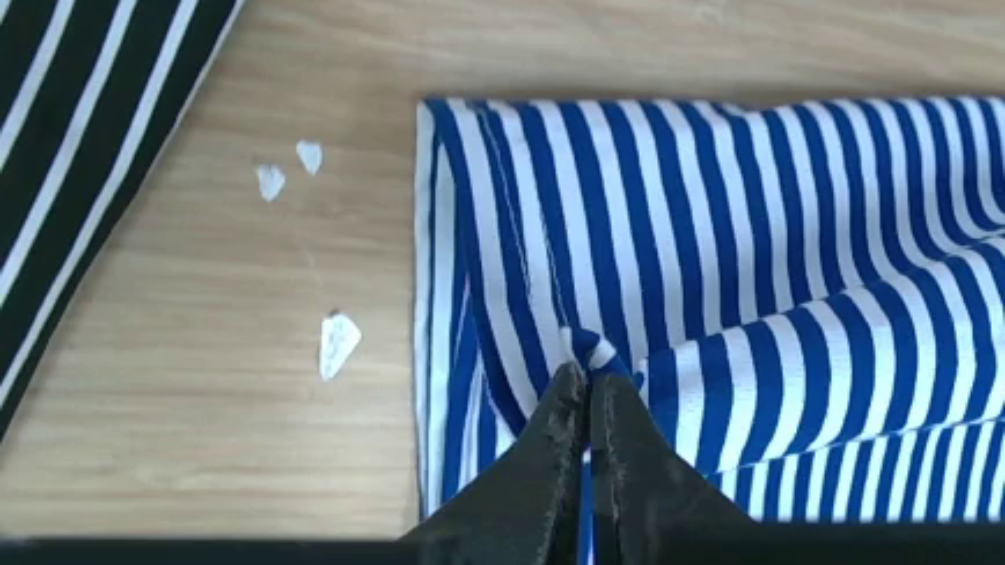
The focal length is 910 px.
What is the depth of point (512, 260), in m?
0.20
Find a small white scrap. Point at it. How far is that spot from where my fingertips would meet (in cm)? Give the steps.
Where the fingertips would meet: pixel (592, 392), depth ≈ 14.9 cm
Small white scrap: pixel (341, 334), depth ≈ 21.7 cm
Forward = object depth − fingertip depth = 21.7 − 14.9 = 6.8 cm
Right of the fingertips ≈ -6.2 cm
Down from the fingertips ≈ -0.5 cm
Straight-line distance = √(forward² + right² + down²) = √(6.8² + (-6.2)² + (-0.5)²) = 9.2 cm
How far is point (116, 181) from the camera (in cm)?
17.4
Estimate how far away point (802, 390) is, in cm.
21.0
